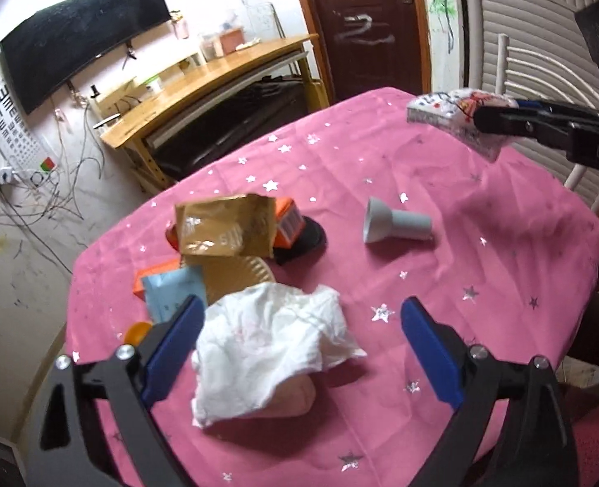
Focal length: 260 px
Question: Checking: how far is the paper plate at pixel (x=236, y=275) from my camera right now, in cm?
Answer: 15.6 cm

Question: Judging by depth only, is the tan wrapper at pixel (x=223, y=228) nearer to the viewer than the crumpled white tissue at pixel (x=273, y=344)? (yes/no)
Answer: no

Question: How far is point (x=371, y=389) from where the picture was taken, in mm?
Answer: 124 mm

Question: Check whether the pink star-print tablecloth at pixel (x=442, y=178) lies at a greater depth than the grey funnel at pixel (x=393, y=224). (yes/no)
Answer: yes

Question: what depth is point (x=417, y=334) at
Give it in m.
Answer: 0.092 m

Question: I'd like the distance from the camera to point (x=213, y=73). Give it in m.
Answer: 0.877 m

